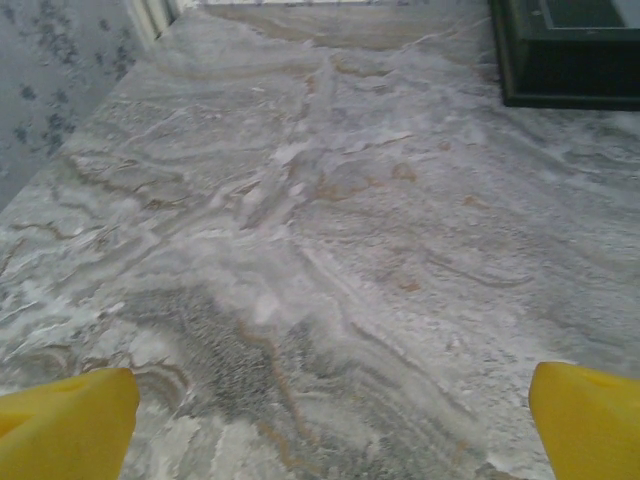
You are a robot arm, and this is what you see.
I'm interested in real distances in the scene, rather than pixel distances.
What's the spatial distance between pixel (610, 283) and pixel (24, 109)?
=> approximately 398 millimeters
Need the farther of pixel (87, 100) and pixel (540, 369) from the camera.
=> pixel (87, 100)
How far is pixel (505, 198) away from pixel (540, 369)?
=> approximately 136 millimeters
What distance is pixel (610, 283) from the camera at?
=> approximately 170 millimeters
